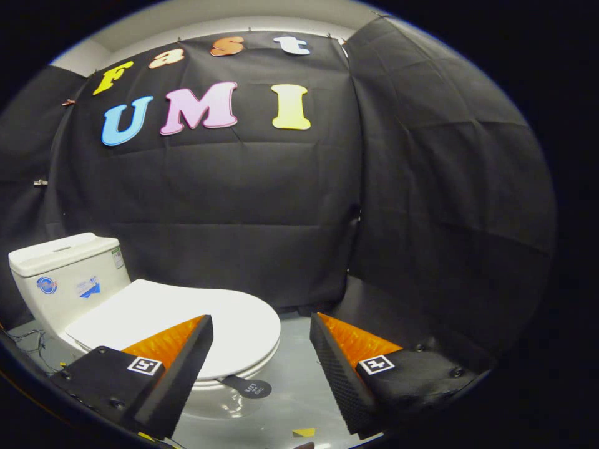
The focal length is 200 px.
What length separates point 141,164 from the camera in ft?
2.34

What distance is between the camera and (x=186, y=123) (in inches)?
28.54

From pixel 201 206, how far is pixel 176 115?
567 mm

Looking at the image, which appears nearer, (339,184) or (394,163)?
(394,163)

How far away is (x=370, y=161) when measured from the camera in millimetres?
878

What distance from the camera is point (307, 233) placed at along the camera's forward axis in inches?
37.41

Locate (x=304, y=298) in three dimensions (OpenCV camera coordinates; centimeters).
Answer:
(4.2, 46.8, 105.0)

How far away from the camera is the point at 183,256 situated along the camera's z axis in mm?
863

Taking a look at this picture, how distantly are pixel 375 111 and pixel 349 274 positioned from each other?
991 millimetres

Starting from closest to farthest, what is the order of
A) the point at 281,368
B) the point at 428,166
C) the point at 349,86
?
the point at 428,166 < the point at 281,368 < the point at 349,86

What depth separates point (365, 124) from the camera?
84.6cm

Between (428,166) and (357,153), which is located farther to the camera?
(357,153)

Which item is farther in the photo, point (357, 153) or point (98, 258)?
point (357, 153)

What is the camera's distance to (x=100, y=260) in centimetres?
33.8

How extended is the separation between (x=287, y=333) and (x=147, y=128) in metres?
1.49

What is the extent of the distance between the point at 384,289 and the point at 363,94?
3.640 feet

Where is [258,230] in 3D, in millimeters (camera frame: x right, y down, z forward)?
(-187, 31, 901)

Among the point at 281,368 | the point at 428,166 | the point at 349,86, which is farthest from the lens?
the point at 349,86

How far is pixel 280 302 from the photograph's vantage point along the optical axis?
102.1 centimetres

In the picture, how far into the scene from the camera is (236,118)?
773 millimetres

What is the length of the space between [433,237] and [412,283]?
237 mm

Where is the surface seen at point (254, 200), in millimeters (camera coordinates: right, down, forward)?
(-198, -123, 868)

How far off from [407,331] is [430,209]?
59.6 centimetres
